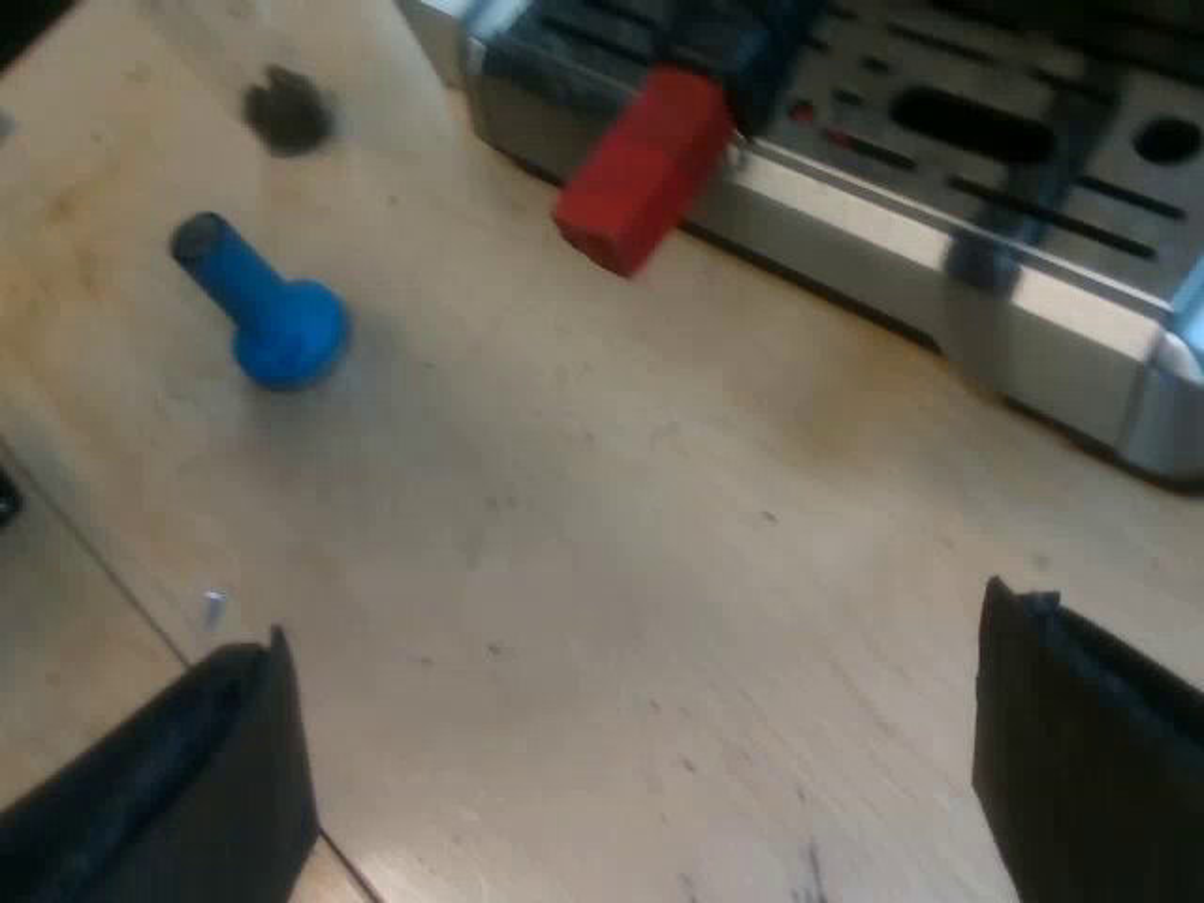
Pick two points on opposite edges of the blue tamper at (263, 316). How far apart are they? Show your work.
Physical span ≈ 7.4 cm
Opposite edges: (171, 255), (332, 362)
Span in pixels = sqrt((332 - 171)^2 + (362 - 255)^2) = 193 px
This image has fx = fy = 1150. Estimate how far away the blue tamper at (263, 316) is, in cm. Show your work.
Depth = focal length * physical span / span in pixels = 1150 * 7.4 / 193 = 44.1 cm
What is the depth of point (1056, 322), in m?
0.334
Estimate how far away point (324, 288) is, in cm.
49.0
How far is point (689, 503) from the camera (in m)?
0.396
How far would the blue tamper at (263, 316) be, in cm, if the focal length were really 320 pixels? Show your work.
Depth = focal length * physical span / span in pixels = 320 * 7.4 / 193 = 12.3 cm
